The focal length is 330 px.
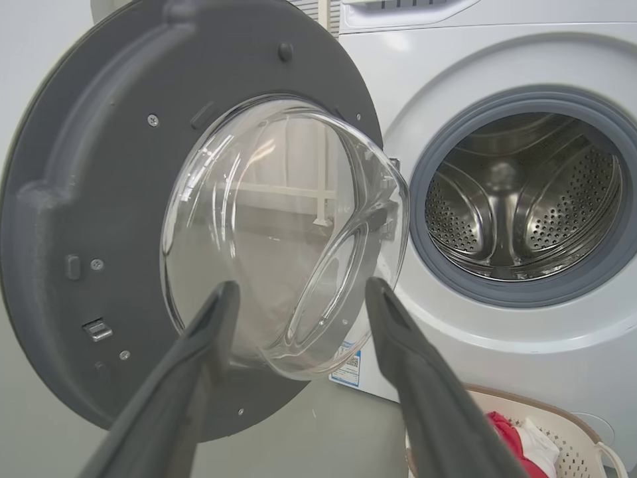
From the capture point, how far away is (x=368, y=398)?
699 millimetres

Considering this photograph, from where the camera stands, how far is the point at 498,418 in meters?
0.56

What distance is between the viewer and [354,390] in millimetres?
709

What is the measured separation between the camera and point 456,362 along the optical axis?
610mm

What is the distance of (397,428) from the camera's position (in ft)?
2.07
